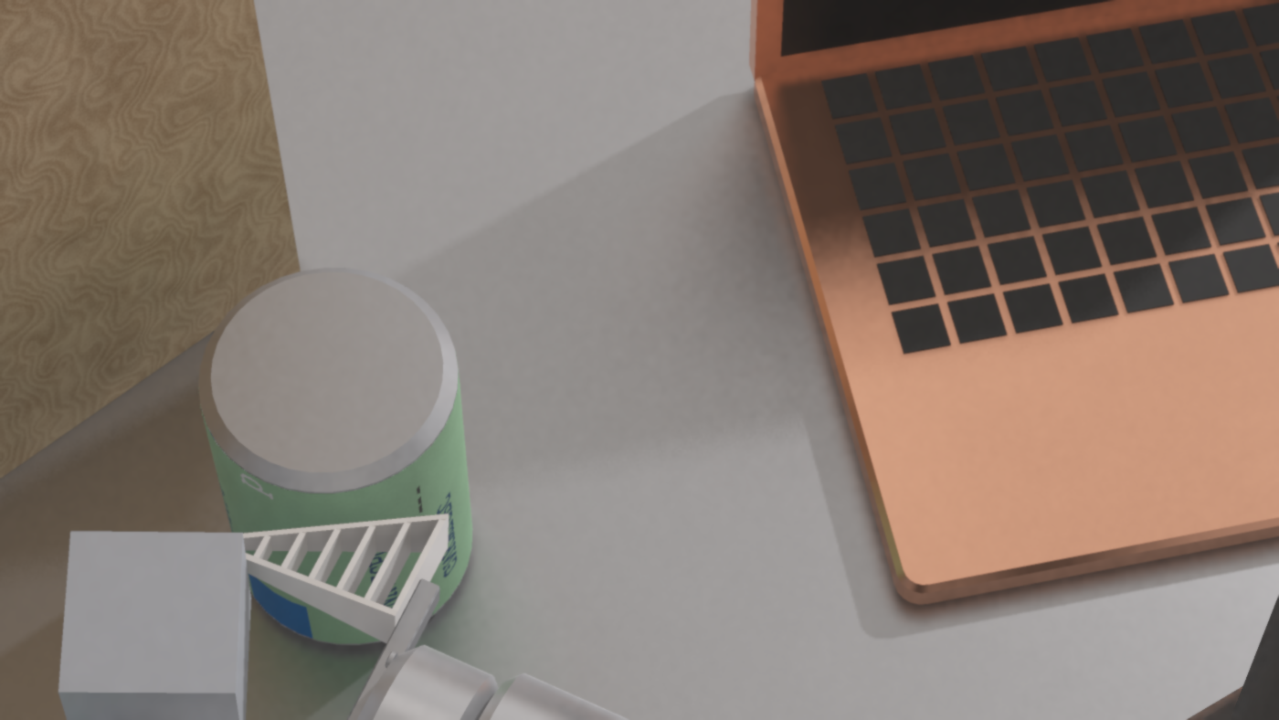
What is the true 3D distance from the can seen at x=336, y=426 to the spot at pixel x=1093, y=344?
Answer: roughly 10.5 inches
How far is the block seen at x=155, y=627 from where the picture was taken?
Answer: roughly 29.4 inches
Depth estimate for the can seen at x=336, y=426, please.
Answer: roughly 31.8 inches
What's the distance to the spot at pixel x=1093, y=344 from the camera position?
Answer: roughly 36.9 inches
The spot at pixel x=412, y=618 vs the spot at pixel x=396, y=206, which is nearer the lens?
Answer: the spot at pixel x=412, y=618
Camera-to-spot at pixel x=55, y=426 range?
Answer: roughly 36.3 inches
